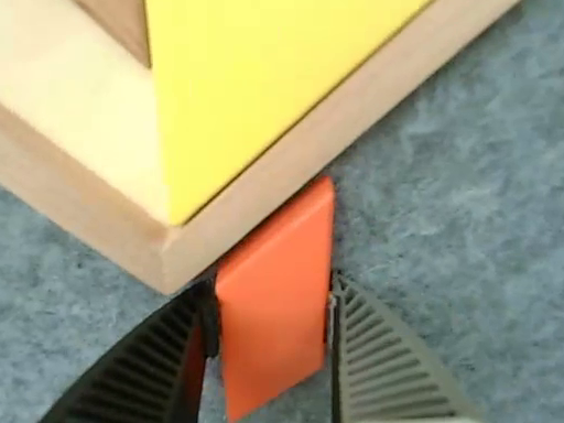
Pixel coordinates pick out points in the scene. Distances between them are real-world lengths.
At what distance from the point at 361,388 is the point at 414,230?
0.041 metres

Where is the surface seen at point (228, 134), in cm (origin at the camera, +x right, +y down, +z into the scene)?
(-1.0, -1.4, 8.9)

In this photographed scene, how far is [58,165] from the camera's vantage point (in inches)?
3.66

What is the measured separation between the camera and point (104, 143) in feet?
0.311

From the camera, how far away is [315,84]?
0.281 feet

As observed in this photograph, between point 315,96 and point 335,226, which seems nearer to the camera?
point 315,96

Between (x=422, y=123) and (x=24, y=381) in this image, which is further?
(x=24, y=381)

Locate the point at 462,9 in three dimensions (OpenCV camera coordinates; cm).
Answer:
(2.8, -3.2, 8.1)

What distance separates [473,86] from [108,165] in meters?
0.072

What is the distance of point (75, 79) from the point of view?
88mm

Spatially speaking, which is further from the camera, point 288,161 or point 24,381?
point 24,381

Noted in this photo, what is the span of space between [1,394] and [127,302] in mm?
52

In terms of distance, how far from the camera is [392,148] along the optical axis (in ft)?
0.336

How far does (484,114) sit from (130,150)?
0.227ft

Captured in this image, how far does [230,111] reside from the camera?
0.087 meters

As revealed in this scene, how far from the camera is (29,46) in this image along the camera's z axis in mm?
85

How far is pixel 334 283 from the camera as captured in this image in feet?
0.375
